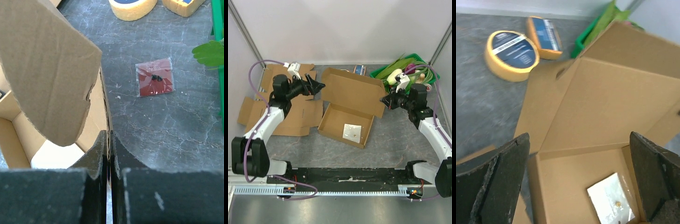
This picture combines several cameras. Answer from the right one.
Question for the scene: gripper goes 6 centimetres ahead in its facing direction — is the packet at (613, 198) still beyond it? No
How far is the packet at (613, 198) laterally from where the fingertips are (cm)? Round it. 8 right
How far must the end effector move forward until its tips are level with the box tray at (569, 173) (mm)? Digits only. 71
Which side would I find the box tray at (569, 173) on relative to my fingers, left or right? left
